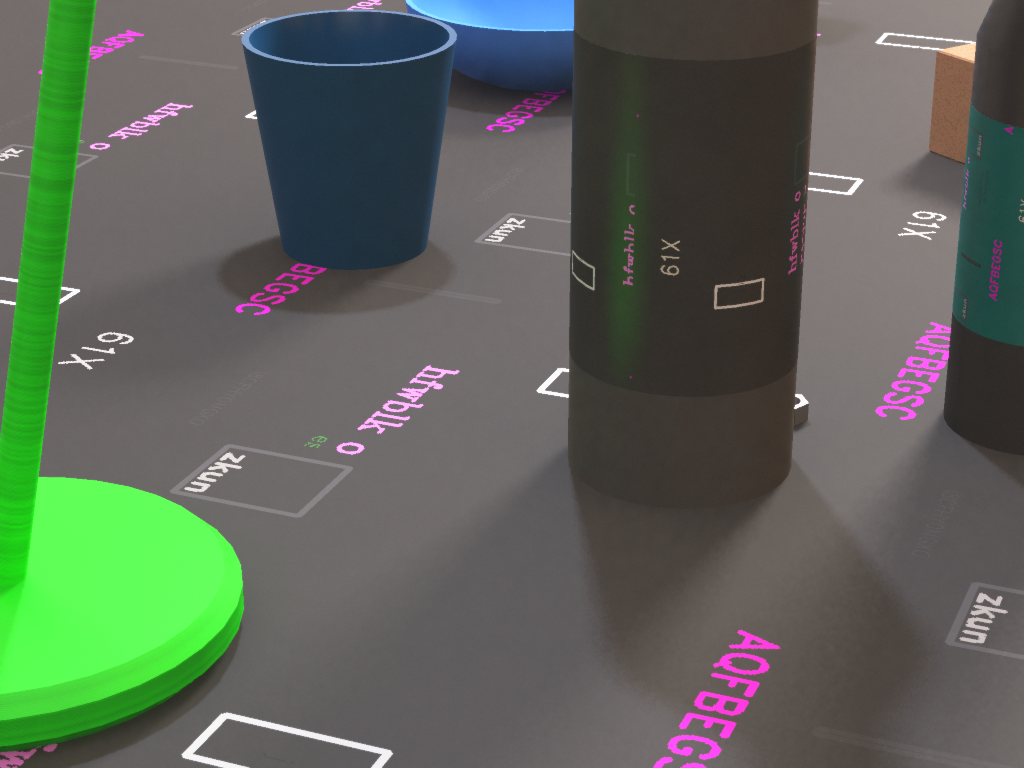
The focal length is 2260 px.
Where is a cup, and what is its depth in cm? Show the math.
Location: (351, 130)
Endpoints: (261, 140), (441, 140)
Size in pixels = 441 - 261 = 180 px
Real size ~ 7.3 cm
Distance from the camera = focal length * real size / size in pixels = 2260 * 7.3 / 180 = 91.7 cm
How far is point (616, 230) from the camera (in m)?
0.705
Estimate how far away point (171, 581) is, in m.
0.652
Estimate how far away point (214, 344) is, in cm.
85.9
